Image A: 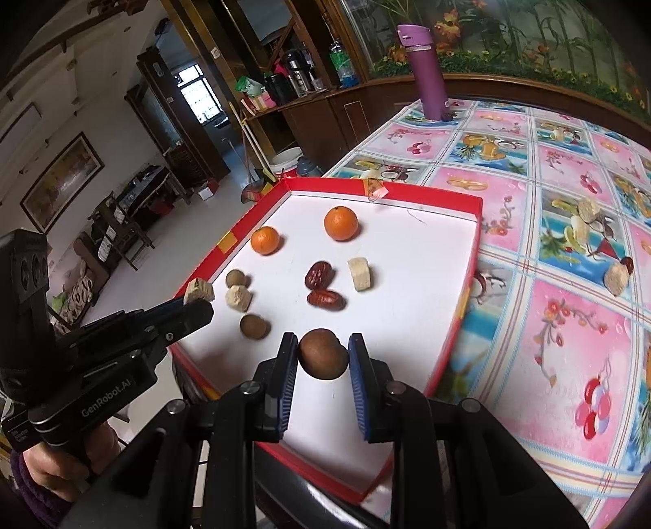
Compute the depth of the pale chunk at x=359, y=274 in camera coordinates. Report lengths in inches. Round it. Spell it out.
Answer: Seven inches.
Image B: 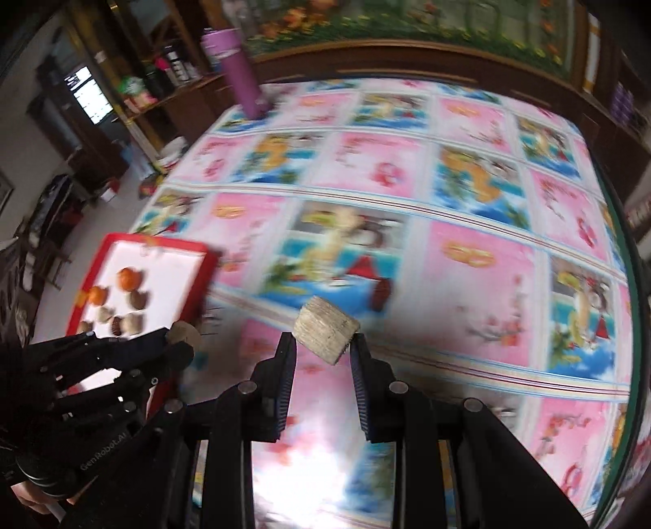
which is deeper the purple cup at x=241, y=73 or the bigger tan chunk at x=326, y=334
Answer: The purple cup.
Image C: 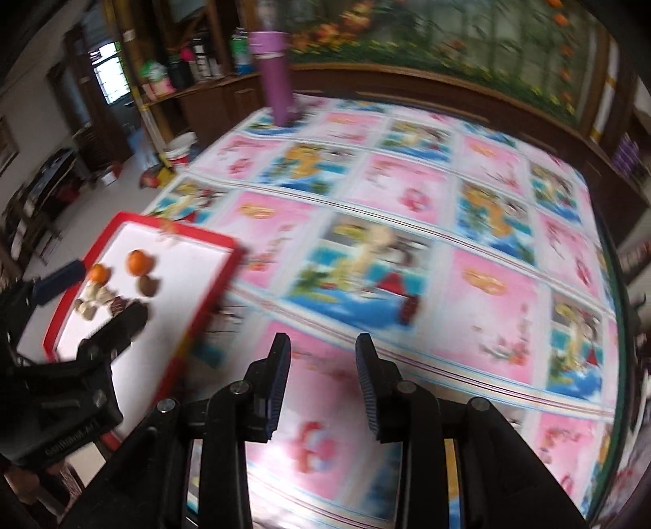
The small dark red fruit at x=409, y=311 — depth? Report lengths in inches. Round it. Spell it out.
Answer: Nine inches.
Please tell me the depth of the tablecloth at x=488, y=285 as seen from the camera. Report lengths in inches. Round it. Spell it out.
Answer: Nine inches.
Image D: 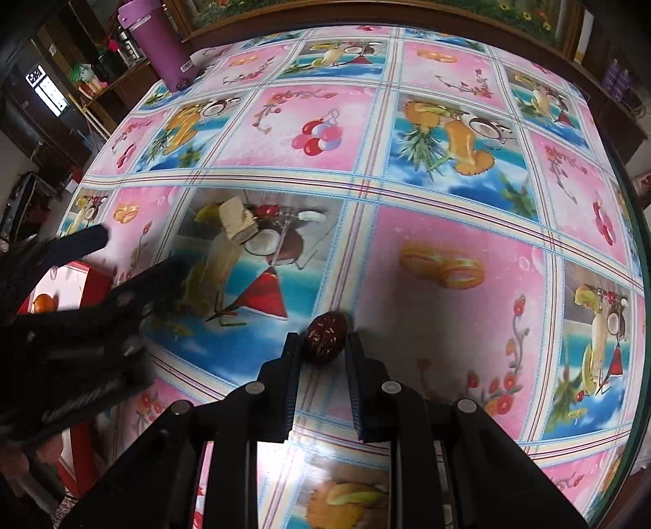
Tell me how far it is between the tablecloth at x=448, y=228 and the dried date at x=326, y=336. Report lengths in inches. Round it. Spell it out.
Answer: Four inches.
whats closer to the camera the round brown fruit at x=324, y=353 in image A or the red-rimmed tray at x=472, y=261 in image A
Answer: The round brown fruit.
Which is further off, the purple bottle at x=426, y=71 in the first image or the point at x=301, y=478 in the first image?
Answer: The purple bottle at x=426, y=71 in the first image.
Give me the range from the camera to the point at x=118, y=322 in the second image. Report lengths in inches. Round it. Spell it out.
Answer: Nine inches.
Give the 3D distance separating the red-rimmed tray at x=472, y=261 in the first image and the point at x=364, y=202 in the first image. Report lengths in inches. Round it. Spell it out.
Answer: Six inches.
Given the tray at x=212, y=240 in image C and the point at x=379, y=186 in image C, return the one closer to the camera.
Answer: The tray at x=212, y=240 in image C.
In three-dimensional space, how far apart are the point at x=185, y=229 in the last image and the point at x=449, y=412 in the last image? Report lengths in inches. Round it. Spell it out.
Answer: Eight inches.
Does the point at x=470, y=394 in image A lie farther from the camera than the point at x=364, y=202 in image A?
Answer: No.
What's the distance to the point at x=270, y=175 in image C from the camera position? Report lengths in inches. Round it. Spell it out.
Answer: Fourteen inches.
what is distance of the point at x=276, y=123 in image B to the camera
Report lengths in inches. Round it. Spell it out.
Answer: Sixteen inches.
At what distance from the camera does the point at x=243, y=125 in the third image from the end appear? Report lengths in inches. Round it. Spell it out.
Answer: Seventeen inches.
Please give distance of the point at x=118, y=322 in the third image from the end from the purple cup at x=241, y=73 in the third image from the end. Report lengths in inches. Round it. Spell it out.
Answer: Eighteen inches.
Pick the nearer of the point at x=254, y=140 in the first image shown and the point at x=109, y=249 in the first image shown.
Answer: The point at x=254, y=140 in the first image shown.
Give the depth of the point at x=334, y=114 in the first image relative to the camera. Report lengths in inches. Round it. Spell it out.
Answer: Fifty inches.
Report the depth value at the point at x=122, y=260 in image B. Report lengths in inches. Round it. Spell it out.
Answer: Twelve inches.
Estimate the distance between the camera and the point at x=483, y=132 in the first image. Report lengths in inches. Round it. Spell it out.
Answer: Thirteen inches.
